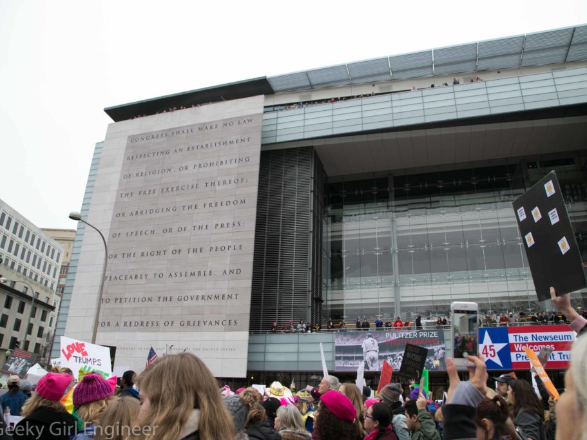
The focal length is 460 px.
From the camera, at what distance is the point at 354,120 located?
119 feet

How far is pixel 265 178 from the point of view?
38.7 metres

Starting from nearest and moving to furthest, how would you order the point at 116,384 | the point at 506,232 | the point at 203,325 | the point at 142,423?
the point at 142,423 → the point at 116,384 → the point at 203,325 → the point at 506,232

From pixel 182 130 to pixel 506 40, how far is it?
27.1 m

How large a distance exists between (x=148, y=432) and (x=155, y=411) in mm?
117

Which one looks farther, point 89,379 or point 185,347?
point 185,347

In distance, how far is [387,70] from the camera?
39.7 metres

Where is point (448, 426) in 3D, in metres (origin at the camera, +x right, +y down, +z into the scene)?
(0.96, 1.29, 2.87)

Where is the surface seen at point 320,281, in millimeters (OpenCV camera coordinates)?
(2159, 4926, 36993)

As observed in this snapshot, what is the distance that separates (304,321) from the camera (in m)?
33.1

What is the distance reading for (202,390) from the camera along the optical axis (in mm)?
2945

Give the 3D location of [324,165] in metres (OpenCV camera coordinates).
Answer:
(2.76, -4.83, 41.45)

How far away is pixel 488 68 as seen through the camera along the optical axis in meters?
38.4

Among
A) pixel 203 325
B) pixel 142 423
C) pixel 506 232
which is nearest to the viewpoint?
pixel 142 423

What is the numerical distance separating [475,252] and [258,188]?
18.4 m

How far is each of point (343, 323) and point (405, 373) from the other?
77.4ft

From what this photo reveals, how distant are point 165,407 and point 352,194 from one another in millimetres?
40595

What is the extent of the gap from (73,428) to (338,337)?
90.6 feet

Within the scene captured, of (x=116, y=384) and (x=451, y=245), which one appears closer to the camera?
(x=116, y=384)

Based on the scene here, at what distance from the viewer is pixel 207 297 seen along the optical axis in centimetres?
3257

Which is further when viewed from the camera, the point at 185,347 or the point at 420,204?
the point at 420,204

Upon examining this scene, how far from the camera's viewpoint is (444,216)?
39481 millimetres

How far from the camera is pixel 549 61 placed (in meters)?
37.1
